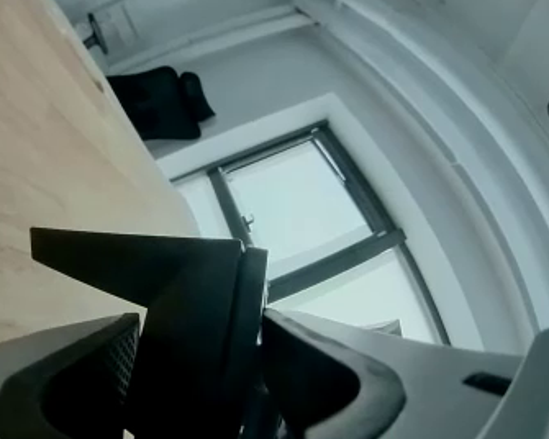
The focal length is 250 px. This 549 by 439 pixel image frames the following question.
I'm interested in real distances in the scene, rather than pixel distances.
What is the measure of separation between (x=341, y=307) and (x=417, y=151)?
994 millimetres

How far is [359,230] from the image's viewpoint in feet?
5.280

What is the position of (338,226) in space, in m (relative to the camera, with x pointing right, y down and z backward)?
(0.400, 0.048, -1.618)

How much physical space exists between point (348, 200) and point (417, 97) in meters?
0.731

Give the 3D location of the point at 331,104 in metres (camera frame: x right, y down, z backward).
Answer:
(0.419, -0.766, -1.633)

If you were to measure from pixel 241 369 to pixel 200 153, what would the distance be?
1.532 meters

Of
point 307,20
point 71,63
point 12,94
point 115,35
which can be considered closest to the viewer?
point 12,94

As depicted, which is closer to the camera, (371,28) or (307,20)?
(371,28)

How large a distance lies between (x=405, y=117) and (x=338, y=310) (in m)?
1.194

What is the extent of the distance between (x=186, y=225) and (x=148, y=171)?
249mm

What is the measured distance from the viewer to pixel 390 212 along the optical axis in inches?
62.26

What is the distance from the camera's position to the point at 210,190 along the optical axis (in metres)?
1.620

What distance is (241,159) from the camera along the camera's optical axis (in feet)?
5.548

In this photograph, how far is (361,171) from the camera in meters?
1.692

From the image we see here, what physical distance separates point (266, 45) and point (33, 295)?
7.059 feet

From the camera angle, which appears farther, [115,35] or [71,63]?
[115,35]

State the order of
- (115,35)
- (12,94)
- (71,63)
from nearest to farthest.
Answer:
(12,94)
(71,63)
(115,35)

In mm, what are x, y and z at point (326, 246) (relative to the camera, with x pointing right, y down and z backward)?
(320, 165, -1576)

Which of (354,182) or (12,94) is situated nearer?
(12,94)

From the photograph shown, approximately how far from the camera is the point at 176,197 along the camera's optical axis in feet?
2.115

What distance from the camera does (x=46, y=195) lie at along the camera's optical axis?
117mm

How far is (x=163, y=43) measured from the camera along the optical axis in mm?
1412

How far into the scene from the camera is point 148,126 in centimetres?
113.2
